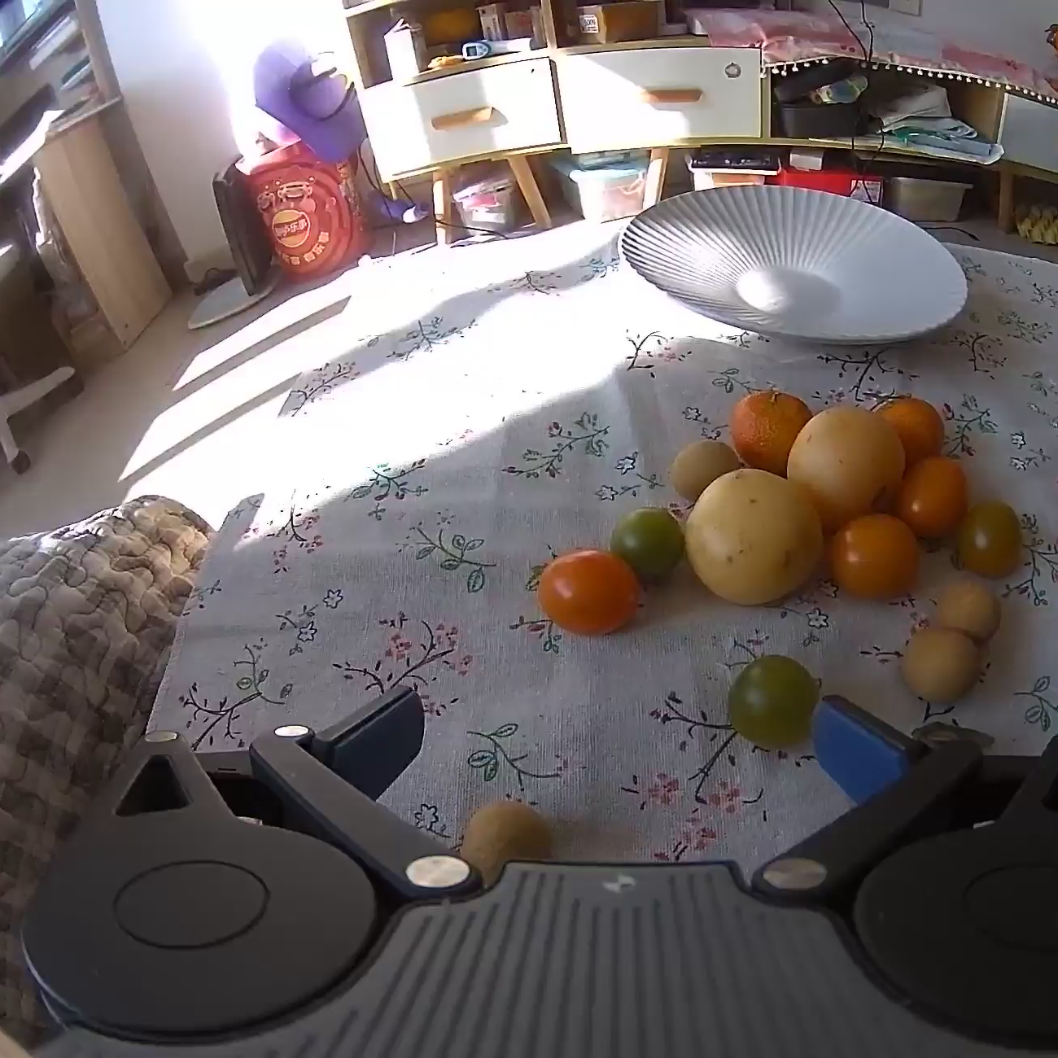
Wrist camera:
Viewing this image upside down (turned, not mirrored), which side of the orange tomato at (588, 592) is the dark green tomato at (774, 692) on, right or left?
left
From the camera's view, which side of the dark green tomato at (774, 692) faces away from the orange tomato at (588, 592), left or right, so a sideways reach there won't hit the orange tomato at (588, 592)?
right
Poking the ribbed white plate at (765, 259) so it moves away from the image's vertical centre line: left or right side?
left
